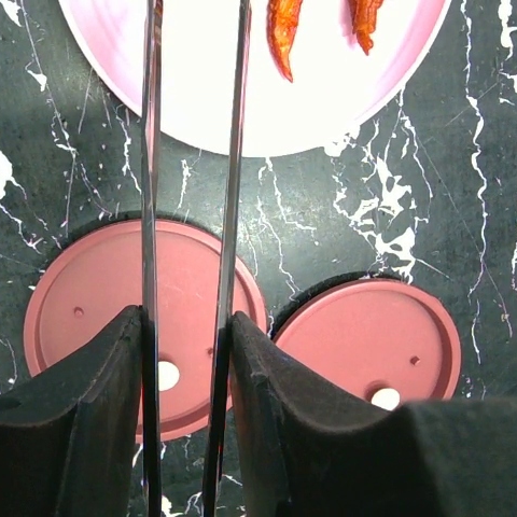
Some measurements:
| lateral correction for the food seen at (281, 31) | Right |
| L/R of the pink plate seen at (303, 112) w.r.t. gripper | Right |
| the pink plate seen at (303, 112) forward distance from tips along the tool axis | 0.141m |
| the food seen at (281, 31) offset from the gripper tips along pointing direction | 0.163m |
